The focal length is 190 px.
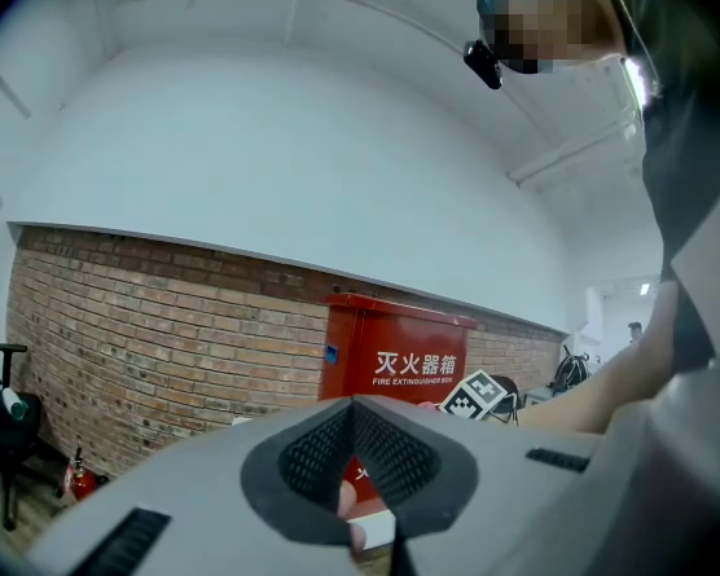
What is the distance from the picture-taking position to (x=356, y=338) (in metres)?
0.347

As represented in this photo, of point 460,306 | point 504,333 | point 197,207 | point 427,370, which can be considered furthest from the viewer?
point 504,333

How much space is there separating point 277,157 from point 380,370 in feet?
3.005

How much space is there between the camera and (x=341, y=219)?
2.663 feet

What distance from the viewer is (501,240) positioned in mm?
1278

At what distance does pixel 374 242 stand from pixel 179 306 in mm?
874

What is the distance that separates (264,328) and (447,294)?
0.894 m

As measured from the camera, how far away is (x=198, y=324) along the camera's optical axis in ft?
2.101

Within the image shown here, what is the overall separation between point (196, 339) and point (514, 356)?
217.7 centimetres

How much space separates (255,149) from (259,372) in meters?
0.959

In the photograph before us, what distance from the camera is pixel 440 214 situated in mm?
1046

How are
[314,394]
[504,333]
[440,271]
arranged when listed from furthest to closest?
[504,333]
[440,271]
[314,394]

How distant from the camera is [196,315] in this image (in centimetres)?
64.1

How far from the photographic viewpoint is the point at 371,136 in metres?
0.936

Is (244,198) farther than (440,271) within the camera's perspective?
No

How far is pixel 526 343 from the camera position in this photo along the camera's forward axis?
59.12 inches

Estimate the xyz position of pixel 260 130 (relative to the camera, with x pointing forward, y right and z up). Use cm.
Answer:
(71.3, -44.7, 74.0)

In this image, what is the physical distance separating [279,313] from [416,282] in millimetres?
636

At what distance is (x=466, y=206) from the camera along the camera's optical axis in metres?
1.158

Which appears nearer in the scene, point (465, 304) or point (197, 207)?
point (197, 207)

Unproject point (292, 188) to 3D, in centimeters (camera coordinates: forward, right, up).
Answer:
(74.5, -27.8, 41.8)

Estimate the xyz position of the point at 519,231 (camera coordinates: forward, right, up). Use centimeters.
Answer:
(143.6, 140.3, 51.6)

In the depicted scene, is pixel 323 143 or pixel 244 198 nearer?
pixel 244 198
